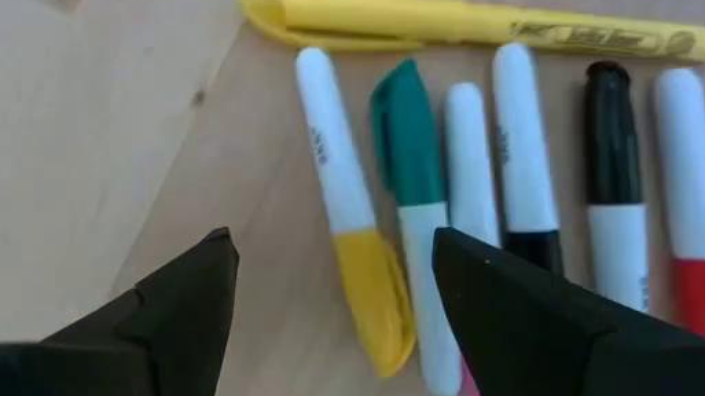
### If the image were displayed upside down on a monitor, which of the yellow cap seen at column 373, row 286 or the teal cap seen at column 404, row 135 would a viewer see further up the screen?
the yellow cap

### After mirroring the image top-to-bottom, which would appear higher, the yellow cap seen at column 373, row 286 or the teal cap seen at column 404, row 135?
the yellow cap

